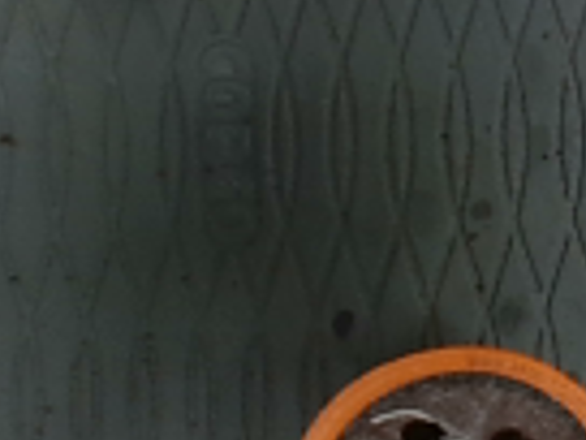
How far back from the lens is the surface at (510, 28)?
225 millimeters
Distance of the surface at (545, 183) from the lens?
226 millimeters
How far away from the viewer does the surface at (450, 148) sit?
227 millimeters
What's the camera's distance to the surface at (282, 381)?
229 millimeters
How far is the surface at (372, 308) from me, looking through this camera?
228 millimeters
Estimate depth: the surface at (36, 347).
231 millimeters
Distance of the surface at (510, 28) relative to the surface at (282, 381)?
73 millimeters
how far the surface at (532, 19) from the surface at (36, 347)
102 millimeters
